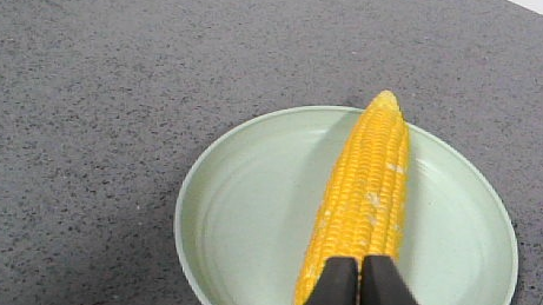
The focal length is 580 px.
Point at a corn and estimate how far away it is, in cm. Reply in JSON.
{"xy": [359, 216], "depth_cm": 30.3}
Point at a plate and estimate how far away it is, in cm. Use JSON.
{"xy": [250, 194], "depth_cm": 35.7}
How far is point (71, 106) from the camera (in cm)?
39.7
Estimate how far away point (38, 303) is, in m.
0.293
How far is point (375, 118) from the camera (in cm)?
36.5
